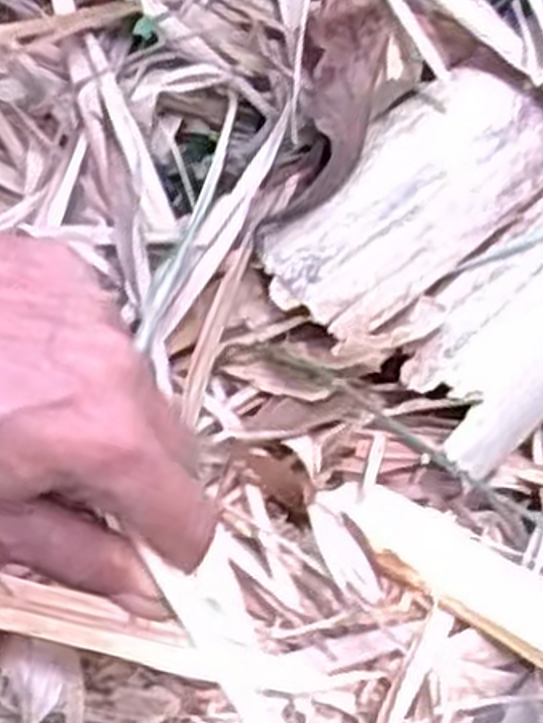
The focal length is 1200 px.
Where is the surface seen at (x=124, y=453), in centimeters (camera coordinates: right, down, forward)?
(-3.5, 2.2, 28.3)

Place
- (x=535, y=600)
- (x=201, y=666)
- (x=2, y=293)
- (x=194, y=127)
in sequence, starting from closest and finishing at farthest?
1. (x=2, y=293)
2. (x=201, y=666)
3. (x=535, y=600)
4. (x=194, y=127)

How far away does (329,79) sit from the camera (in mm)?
621

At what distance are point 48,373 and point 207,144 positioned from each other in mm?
359

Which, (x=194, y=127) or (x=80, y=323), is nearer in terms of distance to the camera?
(x=80, y=323)

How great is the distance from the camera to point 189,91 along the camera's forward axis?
0.611m

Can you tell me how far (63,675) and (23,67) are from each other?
284 millimetres

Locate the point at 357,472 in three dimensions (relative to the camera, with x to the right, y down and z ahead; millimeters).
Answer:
(43, 56, 600)

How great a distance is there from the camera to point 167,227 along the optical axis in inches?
22.67

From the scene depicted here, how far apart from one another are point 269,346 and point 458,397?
93 millimetres

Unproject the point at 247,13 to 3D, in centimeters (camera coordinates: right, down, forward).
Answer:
(-1.2, -17.8, 63.3)

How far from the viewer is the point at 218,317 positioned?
1.840 feet

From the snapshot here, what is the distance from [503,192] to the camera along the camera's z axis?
0.632 metres

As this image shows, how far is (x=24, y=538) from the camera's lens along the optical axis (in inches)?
11.79

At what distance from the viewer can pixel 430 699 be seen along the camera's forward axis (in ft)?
1.736

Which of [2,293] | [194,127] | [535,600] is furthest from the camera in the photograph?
[194,127]

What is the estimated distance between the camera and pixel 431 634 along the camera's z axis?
547 mm

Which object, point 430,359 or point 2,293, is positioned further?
point 430,359

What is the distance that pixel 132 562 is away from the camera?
1.026ft

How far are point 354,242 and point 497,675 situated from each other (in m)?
0.218

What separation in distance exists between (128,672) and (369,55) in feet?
1.098

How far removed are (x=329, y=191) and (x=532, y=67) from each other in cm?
14.1
